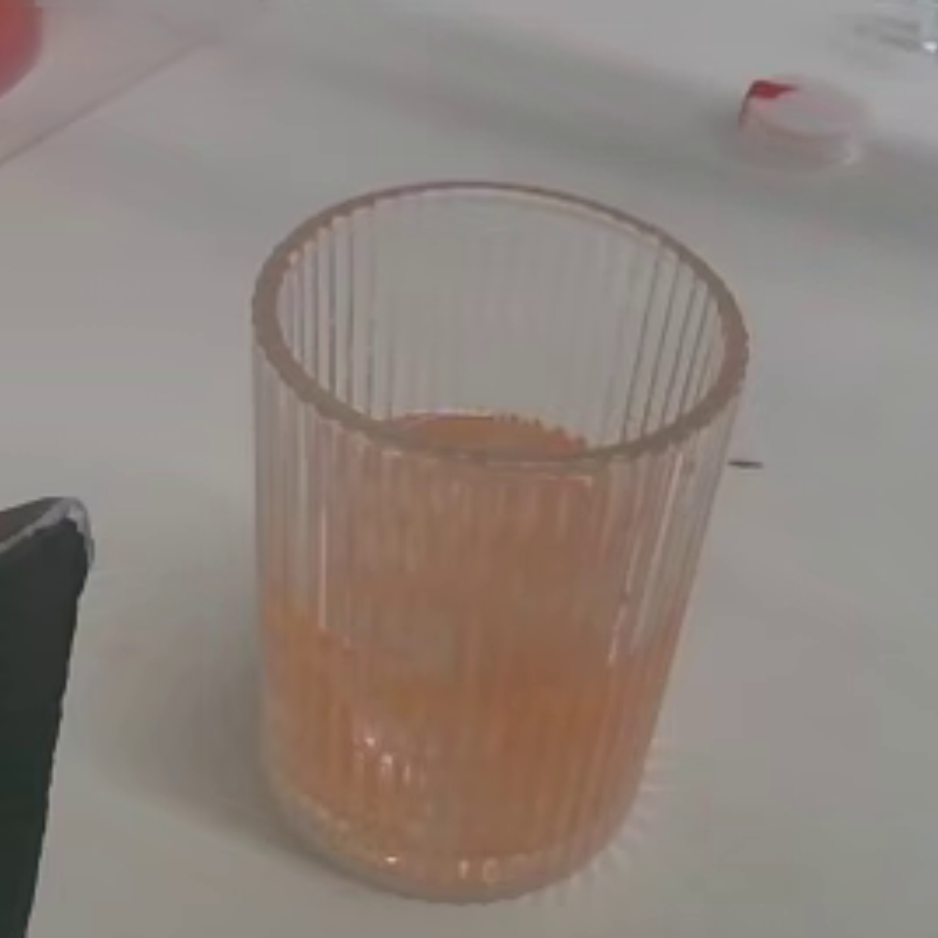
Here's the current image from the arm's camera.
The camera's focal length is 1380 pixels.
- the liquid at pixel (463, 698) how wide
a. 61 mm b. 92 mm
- a.
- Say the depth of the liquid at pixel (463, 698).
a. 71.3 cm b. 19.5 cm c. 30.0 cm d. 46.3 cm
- b.
